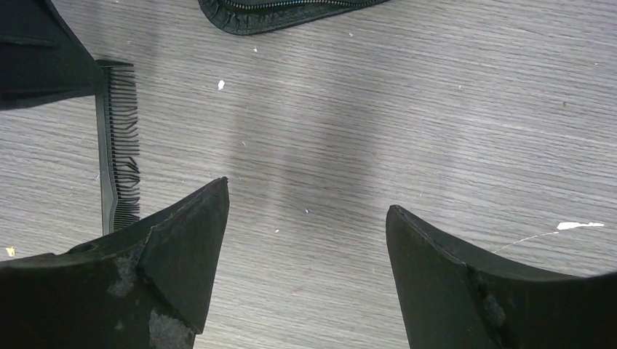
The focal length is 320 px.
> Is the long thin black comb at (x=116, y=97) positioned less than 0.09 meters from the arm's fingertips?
No
